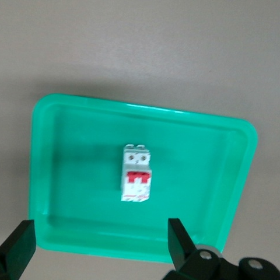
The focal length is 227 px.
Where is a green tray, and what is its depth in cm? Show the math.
Pixel: (63, 174)
Endpoints: (30, 168), (239, 196)
Span in pixels = sqrt((239 - 30)^2 + (196 - 168)^2) = 211 px
True span: about 33.5 cm
Depth = focal length * true span / span in pixels = 227 * 33.5 / 211 = 36.0 cm
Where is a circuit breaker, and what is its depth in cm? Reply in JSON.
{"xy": [136, 173], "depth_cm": 30.2}
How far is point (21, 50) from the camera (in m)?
0.323
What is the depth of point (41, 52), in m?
0.325
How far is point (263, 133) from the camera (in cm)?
36.2
